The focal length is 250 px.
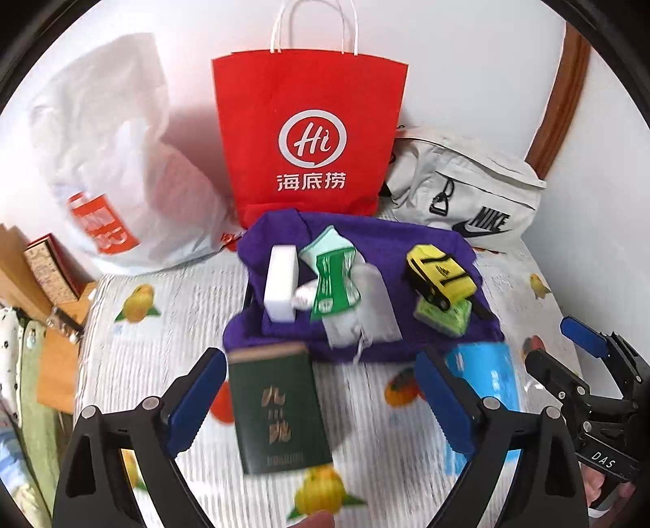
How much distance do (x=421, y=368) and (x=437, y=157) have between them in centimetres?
32.8

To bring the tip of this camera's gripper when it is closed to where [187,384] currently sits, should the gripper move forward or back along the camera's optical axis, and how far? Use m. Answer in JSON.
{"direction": "back", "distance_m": 0.053}

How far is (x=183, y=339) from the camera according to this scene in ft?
0.913

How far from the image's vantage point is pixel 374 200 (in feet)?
1.240

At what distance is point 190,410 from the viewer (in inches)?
2.84

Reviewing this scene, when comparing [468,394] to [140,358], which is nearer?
[468,394]

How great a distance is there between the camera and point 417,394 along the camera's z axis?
0.870 ft

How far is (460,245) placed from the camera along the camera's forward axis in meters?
0.370

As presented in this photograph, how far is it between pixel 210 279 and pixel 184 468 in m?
0.256

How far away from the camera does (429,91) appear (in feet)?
1.051

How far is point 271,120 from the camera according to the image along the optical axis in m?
0.245

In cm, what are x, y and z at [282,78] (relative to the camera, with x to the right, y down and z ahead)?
(-4.2, -22.2, 20.2)

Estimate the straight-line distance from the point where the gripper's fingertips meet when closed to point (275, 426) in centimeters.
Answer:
10.8

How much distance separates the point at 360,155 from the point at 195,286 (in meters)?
0.293

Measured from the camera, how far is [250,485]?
0.629 ft

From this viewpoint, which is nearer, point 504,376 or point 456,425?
point 456,425

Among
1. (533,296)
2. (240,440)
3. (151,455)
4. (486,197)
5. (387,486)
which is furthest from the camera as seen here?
(533,296)

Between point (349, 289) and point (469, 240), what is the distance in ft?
0.915

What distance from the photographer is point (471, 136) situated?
33.7 cm

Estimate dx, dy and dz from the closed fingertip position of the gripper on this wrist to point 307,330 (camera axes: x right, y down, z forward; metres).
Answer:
(-0.016, 0.022, 0.159)

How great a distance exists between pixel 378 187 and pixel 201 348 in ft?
1.105

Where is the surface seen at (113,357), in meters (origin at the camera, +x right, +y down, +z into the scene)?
(-0.289, 0.105, 0.245)

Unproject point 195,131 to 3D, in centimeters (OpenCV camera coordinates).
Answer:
(-20.5, -24.5, 31.5)

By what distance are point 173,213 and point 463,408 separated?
0.317 meters

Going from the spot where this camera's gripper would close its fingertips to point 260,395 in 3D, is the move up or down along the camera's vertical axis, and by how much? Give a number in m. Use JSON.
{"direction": "down", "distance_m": 0.064}

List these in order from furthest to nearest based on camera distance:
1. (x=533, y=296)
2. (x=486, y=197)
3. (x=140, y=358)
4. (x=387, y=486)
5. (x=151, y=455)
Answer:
(x=533, y=296), (x=486, y=197), (x=140, y=358), (x=387, y=486), (x=151, y=455)
